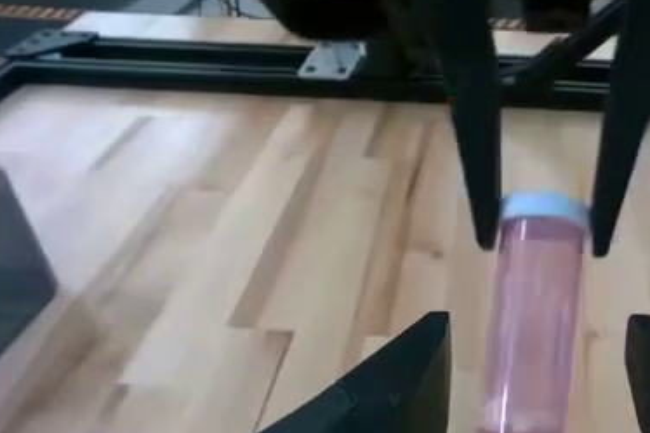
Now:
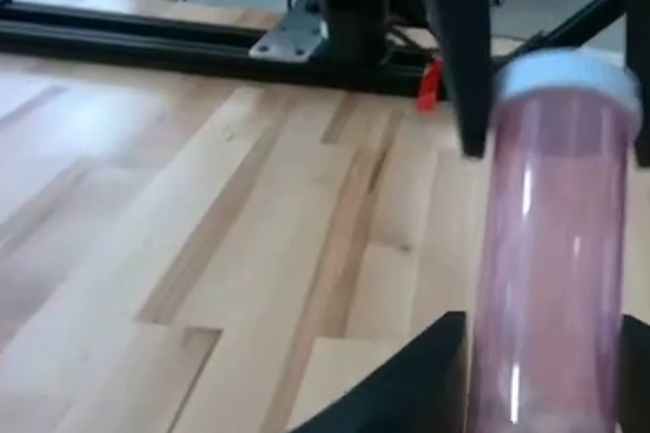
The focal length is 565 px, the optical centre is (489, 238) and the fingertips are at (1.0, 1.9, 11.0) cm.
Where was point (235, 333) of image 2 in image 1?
[303, 334]
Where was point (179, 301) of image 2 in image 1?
[260, 309]
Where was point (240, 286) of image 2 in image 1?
[305, 294]
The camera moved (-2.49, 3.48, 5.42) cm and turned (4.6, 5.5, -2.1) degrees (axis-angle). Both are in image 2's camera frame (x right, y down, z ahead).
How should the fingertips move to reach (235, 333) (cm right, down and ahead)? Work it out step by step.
Same point in image 1: (303, 334)
Lens distortion: small
Without the rotation = (303, 334) rotated by (-4.6, -5.5, 2.1) degrees = (232, 378)
Parallax in y = 378 - 333 = 45 px
Pixels from centre = 378 - 238 = 140 px
Depth = (focal length * move down - pixels from centre * move ahead) / parallax = (565 * 3.48 - 140 * 5.42) / 45 = (1966.2 - 758.8) / 45 = 1207.4 / 45 = 26.8 cm
Right of the camera = (x - centre x) * depth / focal length = (235 - 489) * 26.8 / 565 = -12.0 cm
Down from the camera = (y - centre y) * depth / focal length = (333 - 238) * 26.8 / 565 = 4.5 cm
From the fingertips = (right, down, depth) - fingertips = (-12.0, 4.5, 26.8) - (1.0, 1.9, 11.0) = (-13.0, 2.6, 15.8) cm
Would closing now pinch that exact spot? no
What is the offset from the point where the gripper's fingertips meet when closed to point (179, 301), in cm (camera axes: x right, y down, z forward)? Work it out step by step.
Same point in image 1: (260, 309)
Lens distortion: small
Without the rotation = (260, 309) rotated by (-4.6, -5.5, 2.1) degrees = (187, 350)
Parallax in y = 350 - 301 = 49 px
Pixels from centre = 350 - 238 = 112 px
Depth = (focal length * move down - pixels from centre * move ahead) / parallax = (565 * 3.48 - 112 * 5.42) / 49 = (1966.2 - 607.04) / 49 = 1359.16 / 49 = 27.7 cm
Right of the camera = (x - centre x) * depth / focal length = (179 - 489) * 27.7 / 565 = -15.2 cm
Down from the camera = (y - centre y) * depth / focal length = (301 - 238) * 27.7 / 565 = 3.1 cm
From the fingertips = (right, down, depth) - fingertips = (-15.2, 3.1, 27.7) - (1.0, 1.9, 11.0) = (-16.2, 1.2, 16.7) cm
Would closing now pinch that exact spot? no
